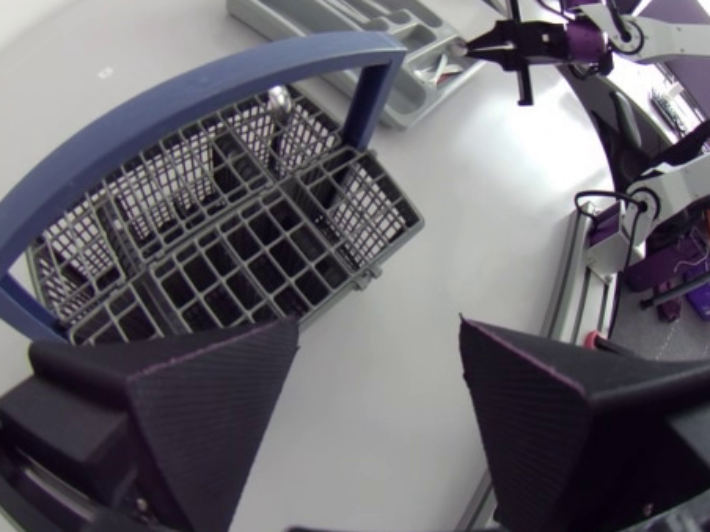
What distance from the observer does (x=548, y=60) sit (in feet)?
1.076

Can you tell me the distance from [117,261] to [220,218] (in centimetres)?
6.3

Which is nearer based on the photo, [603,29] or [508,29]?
[603,29]

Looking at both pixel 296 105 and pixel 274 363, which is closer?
pixel 274 363

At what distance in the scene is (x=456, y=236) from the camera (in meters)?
0.377

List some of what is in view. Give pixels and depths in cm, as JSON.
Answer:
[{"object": "basket", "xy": [223, 214], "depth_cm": 18.4}]

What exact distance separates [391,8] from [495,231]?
44.4 centimetres

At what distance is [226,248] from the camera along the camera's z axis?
0.181 m

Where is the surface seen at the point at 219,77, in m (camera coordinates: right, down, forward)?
(-0.044, -0.057, 0.095)

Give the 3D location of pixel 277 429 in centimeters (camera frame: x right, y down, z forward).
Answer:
(-6.5, 13.1, 26.1)

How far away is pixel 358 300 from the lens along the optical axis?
0.320m

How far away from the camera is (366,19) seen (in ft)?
1.575

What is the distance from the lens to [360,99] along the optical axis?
18.9 centimetres

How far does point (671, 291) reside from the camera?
138.6 cm

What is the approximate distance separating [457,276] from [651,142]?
1.646 m

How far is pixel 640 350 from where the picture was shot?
1.387m

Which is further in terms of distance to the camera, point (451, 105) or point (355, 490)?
point (451, 105)

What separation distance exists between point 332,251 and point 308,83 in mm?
294
